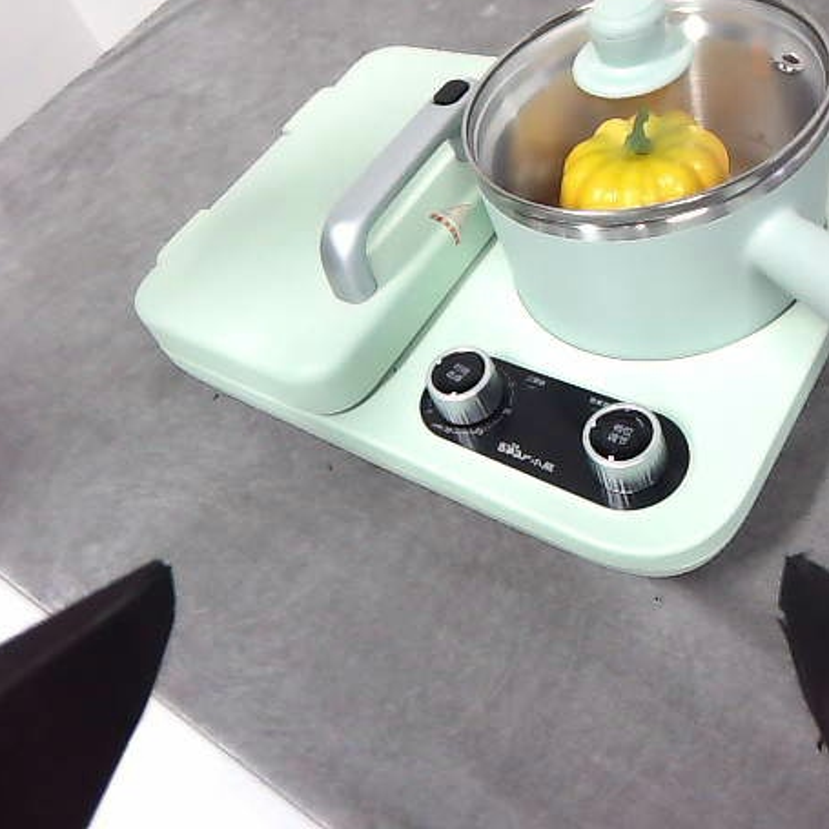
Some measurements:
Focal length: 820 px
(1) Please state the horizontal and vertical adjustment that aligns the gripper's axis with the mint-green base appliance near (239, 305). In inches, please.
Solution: It's 4.9in to the left and 1.7in down in the gripper's frame.
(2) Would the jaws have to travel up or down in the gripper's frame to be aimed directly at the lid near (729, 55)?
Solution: To aim directly at the lid near (729, 55), the end effector must shift, in its own frame, up.
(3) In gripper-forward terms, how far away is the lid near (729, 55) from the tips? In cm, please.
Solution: The lid near (729, 55): 29.5cm.
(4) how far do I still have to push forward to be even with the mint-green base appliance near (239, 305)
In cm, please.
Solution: About 32.0cm.
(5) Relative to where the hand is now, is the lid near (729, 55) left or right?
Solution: Easy: right.
